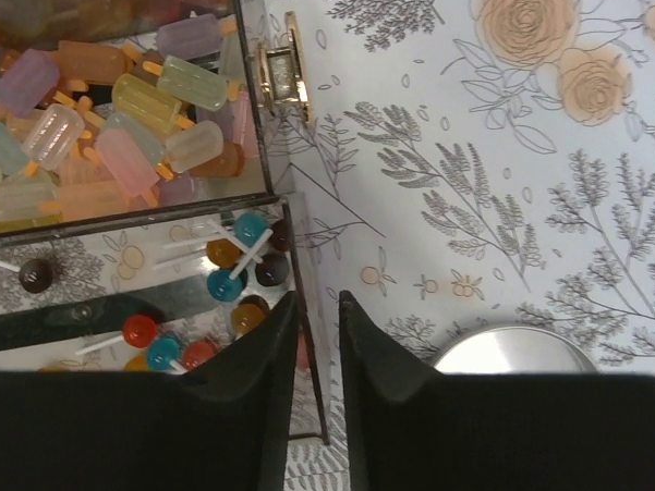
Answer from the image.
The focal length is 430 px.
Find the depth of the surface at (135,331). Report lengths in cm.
Looking through the camera, the surface at (135,331) is about 18.7 cm away.
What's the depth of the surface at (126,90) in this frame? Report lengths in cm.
In this image, the depth of the surface at (126,90) is roughly 17.3 cm.
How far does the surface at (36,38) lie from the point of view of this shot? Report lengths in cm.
The distance from the camera to the surface at (36,38) is 17.5 cm.
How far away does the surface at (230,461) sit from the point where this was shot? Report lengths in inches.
From where the picture was taken, the surface at (230,461) is about 2.2 in away.
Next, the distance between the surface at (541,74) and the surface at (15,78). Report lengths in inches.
Measured point to point, the surface at (541,74) and the surface at (15,78) are 8.6 in apart.
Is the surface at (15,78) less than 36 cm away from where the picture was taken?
Yes
